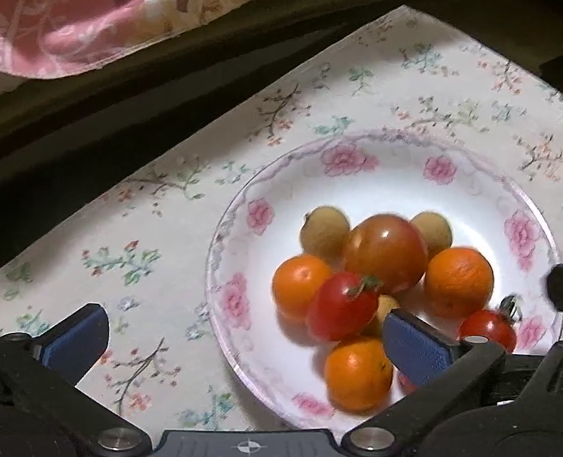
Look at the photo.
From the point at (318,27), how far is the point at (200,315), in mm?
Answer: 241
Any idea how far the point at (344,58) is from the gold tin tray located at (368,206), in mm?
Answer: Gold tin tray not visible
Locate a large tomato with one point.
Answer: (387,251)
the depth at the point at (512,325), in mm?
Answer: 176
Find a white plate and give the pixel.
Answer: (392,187)
